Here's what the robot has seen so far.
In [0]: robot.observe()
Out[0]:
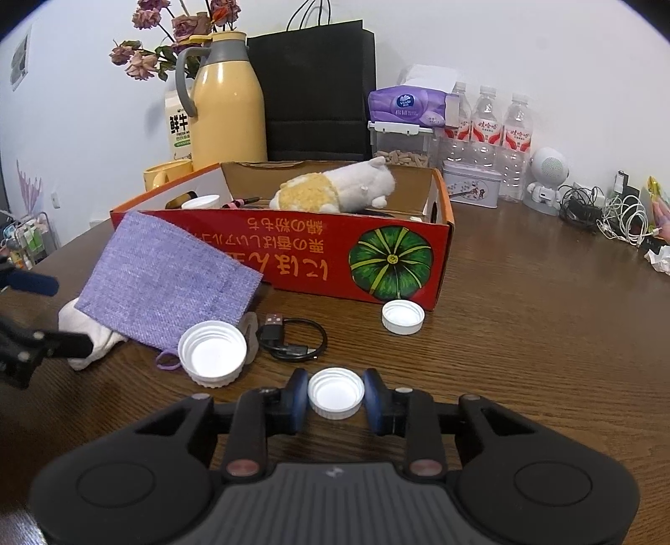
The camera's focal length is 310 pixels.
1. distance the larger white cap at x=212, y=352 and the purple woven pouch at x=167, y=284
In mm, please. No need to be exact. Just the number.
76
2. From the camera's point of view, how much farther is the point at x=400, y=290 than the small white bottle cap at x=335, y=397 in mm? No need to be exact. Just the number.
85
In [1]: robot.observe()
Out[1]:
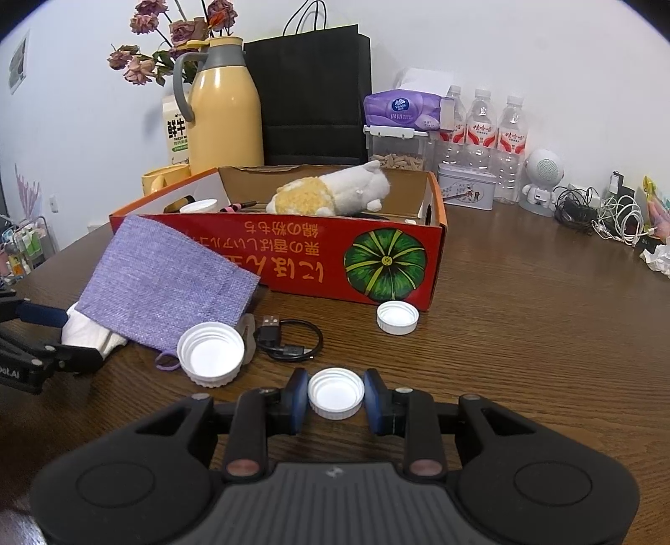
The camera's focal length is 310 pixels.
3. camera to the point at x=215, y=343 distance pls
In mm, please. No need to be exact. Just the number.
178
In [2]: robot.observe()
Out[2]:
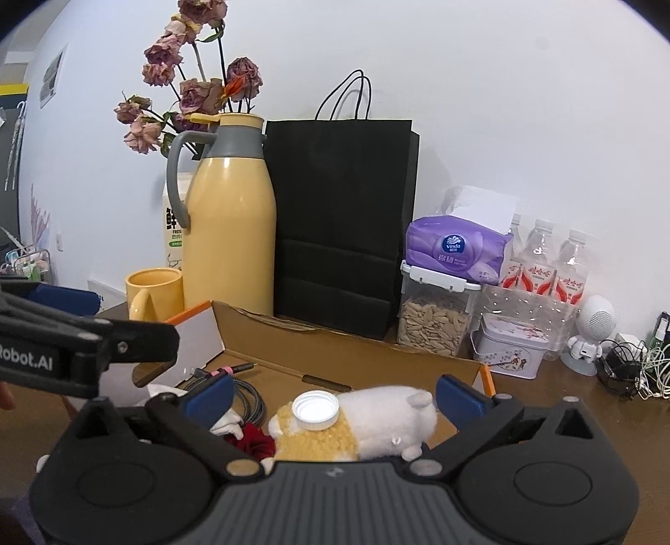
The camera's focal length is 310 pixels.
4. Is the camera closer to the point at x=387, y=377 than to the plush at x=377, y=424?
nope
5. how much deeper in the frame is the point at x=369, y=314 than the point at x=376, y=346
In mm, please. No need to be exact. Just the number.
155
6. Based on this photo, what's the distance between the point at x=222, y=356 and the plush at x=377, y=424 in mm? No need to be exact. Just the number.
250
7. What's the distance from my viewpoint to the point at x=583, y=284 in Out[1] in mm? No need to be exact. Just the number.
280
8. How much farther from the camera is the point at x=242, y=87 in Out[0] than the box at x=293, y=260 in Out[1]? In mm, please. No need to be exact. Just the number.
171
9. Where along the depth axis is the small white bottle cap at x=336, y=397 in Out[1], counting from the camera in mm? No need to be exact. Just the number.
139
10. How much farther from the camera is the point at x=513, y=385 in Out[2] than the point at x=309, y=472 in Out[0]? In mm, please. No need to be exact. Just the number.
320
